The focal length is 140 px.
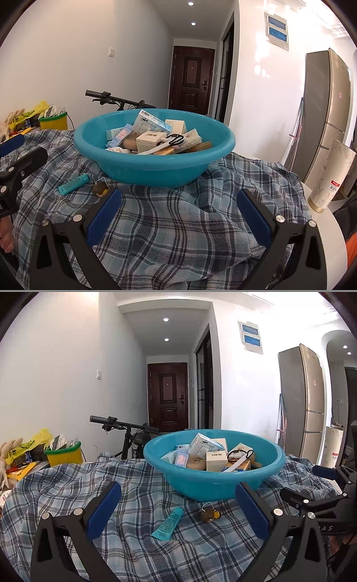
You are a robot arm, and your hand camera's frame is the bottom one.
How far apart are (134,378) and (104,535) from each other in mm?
2778

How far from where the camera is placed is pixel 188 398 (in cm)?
401.6

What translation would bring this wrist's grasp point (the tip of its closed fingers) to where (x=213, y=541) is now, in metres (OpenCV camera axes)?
(0.050, 0.105, 0.021)

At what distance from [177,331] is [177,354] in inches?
60.68

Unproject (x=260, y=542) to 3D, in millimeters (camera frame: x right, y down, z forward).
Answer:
(126, 154, 140)

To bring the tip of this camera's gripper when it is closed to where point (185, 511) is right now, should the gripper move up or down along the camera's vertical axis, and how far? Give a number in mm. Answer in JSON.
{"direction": "down", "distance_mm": 89}

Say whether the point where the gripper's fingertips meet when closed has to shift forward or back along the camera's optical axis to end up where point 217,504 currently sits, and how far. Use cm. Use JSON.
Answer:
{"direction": "forward", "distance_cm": 8.7}

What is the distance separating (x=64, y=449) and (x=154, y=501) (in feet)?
1.09

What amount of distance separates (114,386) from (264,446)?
67.03 inches

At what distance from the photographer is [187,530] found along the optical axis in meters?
0.19

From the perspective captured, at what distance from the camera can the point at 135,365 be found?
238.7 cm

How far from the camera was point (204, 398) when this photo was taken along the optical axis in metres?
2.52

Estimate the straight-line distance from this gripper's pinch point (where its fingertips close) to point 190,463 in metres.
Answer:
0.22

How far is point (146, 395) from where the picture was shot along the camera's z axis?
149.17 inches

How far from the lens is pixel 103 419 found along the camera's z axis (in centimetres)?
62.8

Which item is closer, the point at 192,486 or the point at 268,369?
the point at 192,486

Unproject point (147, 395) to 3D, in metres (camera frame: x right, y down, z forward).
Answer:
(-0.932, -1.446, 3.917)

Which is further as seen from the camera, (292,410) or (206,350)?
(206,350)

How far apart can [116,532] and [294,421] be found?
194.0 centimetres

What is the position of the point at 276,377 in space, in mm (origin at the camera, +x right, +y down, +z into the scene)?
(1325, -884, 1346)

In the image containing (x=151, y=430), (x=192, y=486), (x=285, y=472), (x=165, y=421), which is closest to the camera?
(x=192, y=486)

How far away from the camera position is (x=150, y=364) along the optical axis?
11.949 feet

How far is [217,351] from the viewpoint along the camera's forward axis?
132.2cm

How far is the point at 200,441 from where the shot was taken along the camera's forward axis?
34.0 centimetres

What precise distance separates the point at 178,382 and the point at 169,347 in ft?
3.79

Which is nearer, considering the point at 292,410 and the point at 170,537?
the point at 170,537

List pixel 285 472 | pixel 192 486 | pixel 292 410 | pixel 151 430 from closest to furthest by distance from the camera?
1. pixel 192 486
2. pixel 285 472
3. pixel 151 430
4. pixel 292 410
